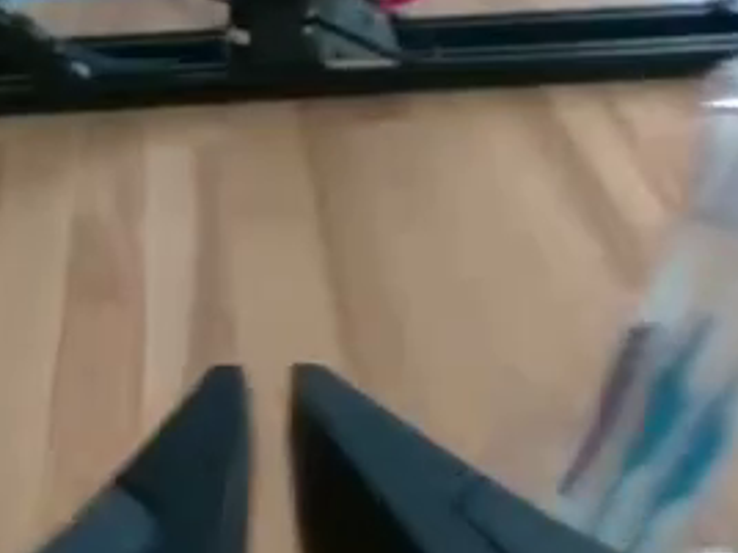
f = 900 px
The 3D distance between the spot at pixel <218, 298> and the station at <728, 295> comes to 24.7 cm.
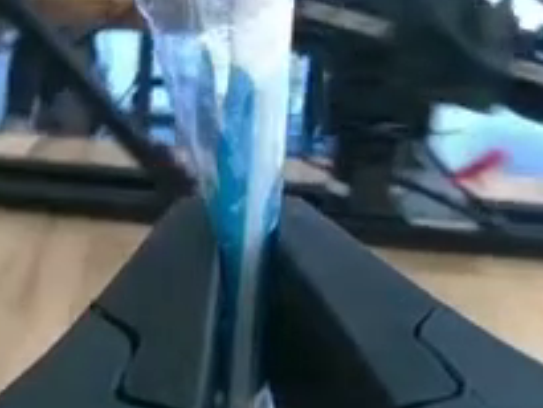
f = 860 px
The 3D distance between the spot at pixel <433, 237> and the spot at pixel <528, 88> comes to 17.8 cm.
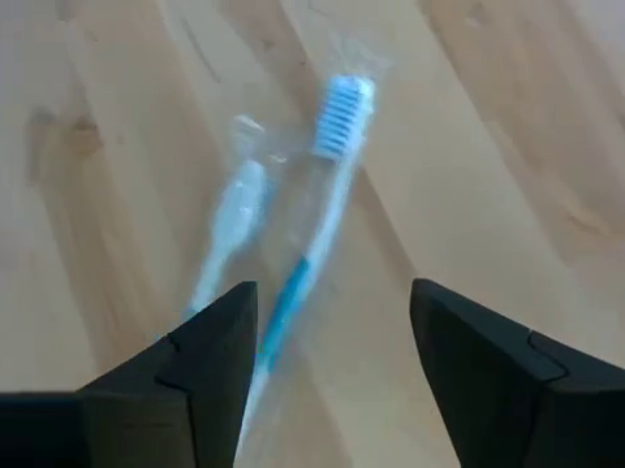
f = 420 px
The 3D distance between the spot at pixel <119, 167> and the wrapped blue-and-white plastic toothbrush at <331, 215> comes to 8.2 cm.
